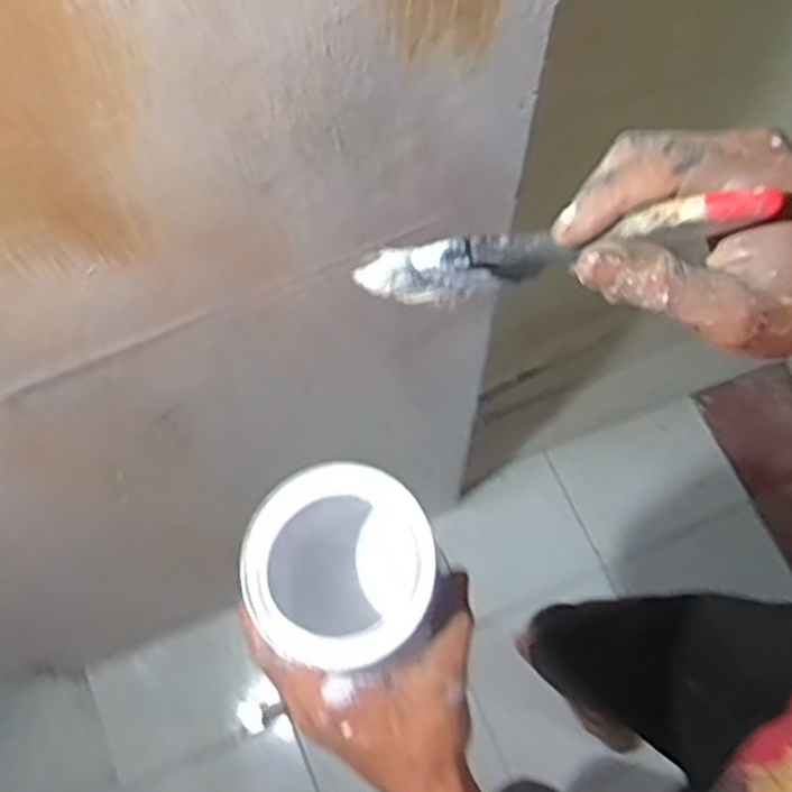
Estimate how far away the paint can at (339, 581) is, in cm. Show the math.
Edges: (290, 476), (388, 668)
Real span across the line of sight ≈ 12.7 cm
Span in pixels = √((388 - 290)² + (668 - 476)²) = 216 px
Focal length ≈ 840 px
Distance = focal length × real span / span in pixels = 840 × 12.7 / 216 = 49.4 cm
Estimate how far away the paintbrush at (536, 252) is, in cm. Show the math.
Edges: (354, 282), (784, 206)
Real span across the line of sight ≈ 18.0 cm
Span in pixels = √((784 - 354)² + (282 - 206)²) = 437 px
Distance = focal length × real span / span in pixels = 840 × 18.0 / 437 = 34.6 cm
